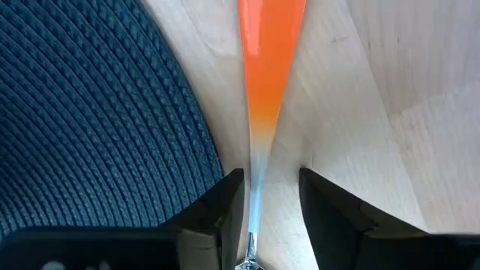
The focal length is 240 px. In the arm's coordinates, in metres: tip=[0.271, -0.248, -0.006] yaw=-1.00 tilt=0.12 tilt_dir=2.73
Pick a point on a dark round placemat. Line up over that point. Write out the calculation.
Dark round placemat: at (110, 162)
Spot straight below the gripper: (264, 173)
Offset right in the picture ≈ -0.075 m
Offset up in the picture ≈ 0.003 m
Picture right, in the arm's axes = (cos(yaw), sin(yaw)) = (cos(-1.00), sin(-1.00)) = (0.540, -0.841)
Picture up, in the arm's axes = (-sin(yaw), cos(yaw)) = (0.841, 0.540)
Move = offset right × picture right + offset up × picture up = -0.075 × (0.540, -0.841) + 0.003 × (0.841, 0.540) = (-0.038, 0.065) m
New position = tip + move = (0.271, -0.248) + (-0.038, 0.065) = (0.233, -0.183) m
Length of the move = √((-0.038)² + 0.065²) = 0.075 m
Lined up before the move (within 0.02 m)? 0.075 ≥ 0.02, so no
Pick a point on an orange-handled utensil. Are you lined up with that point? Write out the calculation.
Orange-handled utensil: at (271, 17)
Spot straight below the gripper: (264, 173)
Offset right in the picture ≈ -0.001 m
Offset up in the picture ≈ 0.066 m
Picture right, in the arm's axes = (cos(yaw), sin(yaw)) = (cos(-1.00), sin(-1.00)) = (0.540, -0.841)
Picture up, in the arm's axes = (-sin(yaw), cos(yaw)) = (0.841, 0.540)
Move = offset right × picture right + offset up × picture up = -0.001 × (0.540, -0.841) + 0.066 × (0.841, 0.540) = (0.055, 0.036) m
New position = tip + move = (0.271, -0.248) + (0.055, 0.036) = (0.326, -0.212) m
Length of the move = √(0.055² + 0.036²) = 0.066 m
Lined up (within 0.02 m)? 0.066 ≥ 0.02, so no
